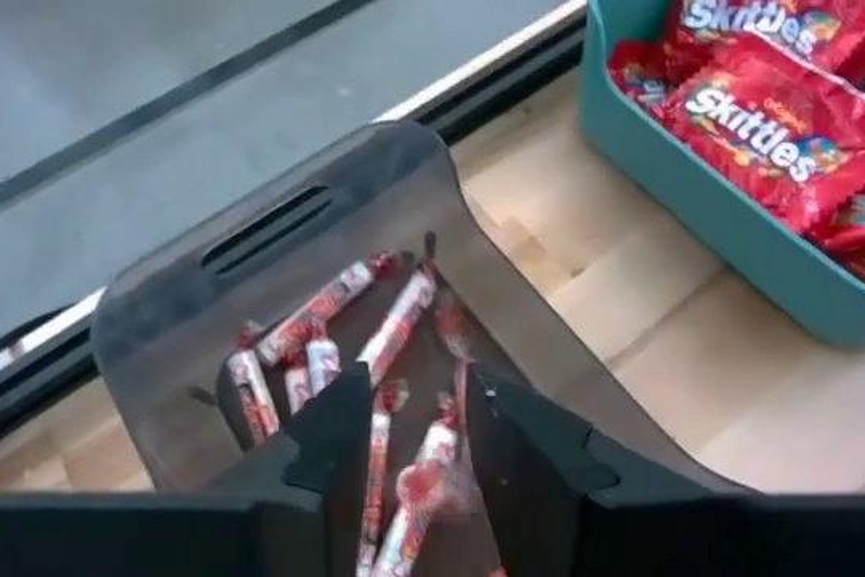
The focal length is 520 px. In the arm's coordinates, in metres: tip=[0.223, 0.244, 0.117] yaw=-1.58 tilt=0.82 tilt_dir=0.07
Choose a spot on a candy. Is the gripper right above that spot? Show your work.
Candy: at (284, 338)
Going straight down, the gripper lands at: (424, 461)
Error right in the image ~ -0.058 m
Error up in the image ~ 0.053 m
Image right, in the arm's axes = (cos(yaw), sin(yaw)) = (cos(-1.58), sin(-1.58)) = (-0.009, -1.000)
Image up, in the arm's axes = (-sin(yaw), cos(yaw)) = (1.000, -0.009)
Move = error right * image right + error up * image up = -0.058 * (-0.009, -1.000) + 0.053 * (1.000, -0.009) = (0.054, 0.058) m
Target = tip + move = (0.223, 0.244) + (0.054, 0.058) = (0.277, 0.302) m
Length of the move = sqrt(0.054**2 + 0.058**2) = 0.079 m
Lined up (within 0.02 m)? 0.079 >= 0.02, so no
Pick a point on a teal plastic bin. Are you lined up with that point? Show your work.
Teal plastic bin: at (819, 294)
Going straight down, the gripper lands at: (424, 461)
Error right in the image ~ 0.154 m
Error up in the image ~ 0.056 m
Image right, in the arm's axes = (cos(yaw), sin(yaw)) = (cos(-1.58), sin(-1.58)) = (-0.009, -1.000)
Image up, in the arm's axes = (-sin(yaw), cos(yaw)) = (1.000, -0.009)
Move = error right * image right + error up * image up = 0.154 * (-0.009, -1.000) + 0.056 * (1.000, -0.009) = (0.055, -0.155) m
Target = tip + move = (0.223, 0.244) + (0.055, -0.155) = (0.278, 0.089) m
Length of the move = sqrt(0.055**2 + (-0.155)**2) = 0.164 m
Lined up (within 0.02 m)? 0.164 >= 0.02, so no
